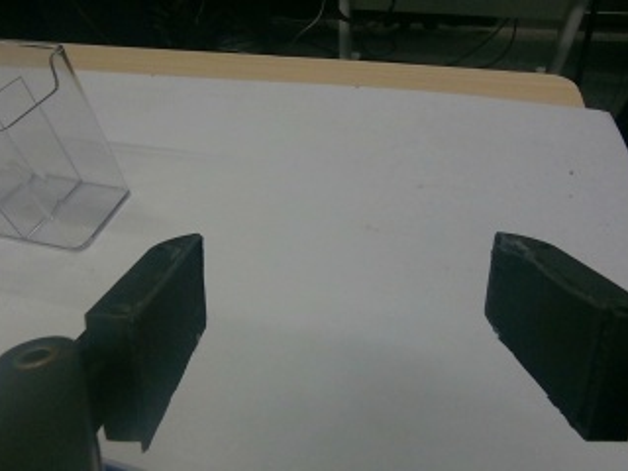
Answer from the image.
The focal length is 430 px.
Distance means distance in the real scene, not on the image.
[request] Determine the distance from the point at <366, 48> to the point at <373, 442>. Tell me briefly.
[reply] About 1.797 m.
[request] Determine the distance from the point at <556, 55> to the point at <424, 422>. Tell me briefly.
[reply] About 1.511 m.
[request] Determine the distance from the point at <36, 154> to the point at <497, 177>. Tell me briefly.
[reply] About 0.276 m.
